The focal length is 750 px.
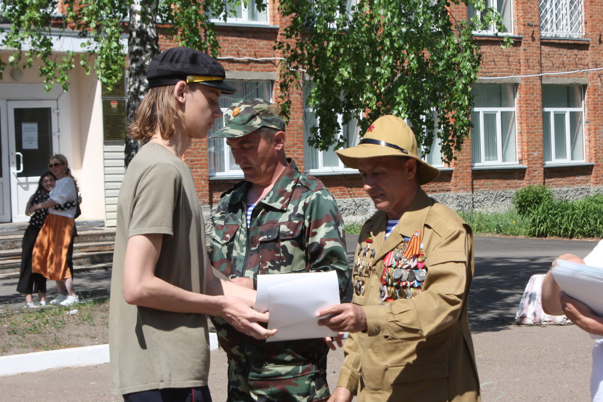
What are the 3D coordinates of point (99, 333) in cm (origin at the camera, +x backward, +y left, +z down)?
(-790, 212, 139)

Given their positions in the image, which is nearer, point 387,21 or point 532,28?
point 387,21

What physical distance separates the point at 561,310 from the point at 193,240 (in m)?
1.25

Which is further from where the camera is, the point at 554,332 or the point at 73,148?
the point at 73,148

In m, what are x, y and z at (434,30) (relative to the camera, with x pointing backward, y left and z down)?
(-9.92, -1.77, -2.27)

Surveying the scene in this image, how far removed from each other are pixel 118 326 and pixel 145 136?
2.24ft

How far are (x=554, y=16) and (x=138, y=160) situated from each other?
74.8ft

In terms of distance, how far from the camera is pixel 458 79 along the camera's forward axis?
957 centimetres

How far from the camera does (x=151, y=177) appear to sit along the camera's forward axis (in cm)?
242

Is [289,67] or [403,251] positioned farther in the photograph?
[289,67]

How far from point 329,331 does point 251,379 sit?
2.67 feet

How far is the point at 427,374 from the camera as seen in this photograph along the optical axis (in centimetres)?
265

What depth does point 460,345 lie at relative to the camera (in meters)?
2.73

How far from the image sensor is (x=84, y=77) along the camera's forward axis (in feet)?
54.1

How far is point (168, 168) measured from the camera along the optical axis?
96.5 inches

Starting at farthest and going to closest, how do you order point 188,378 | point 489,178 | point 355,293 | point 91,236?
point 489,178
point 91,236
point 355,293
point 188,378

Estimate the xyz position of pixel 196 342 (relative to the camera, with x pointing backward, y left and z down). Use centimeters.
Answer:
(-246, 34, 46)

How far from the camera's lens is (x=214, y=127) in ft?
63.1

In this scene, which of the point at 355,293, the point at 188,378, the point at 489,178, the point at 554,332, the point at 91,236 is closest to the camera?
the point at 188,378

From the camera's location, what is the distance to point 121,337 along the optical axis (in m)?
2.45

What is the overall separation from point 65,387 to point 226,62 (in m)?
13.1

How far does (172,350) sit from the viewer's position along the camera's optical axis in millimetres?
2411

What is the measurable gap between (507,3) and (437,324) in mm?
21588
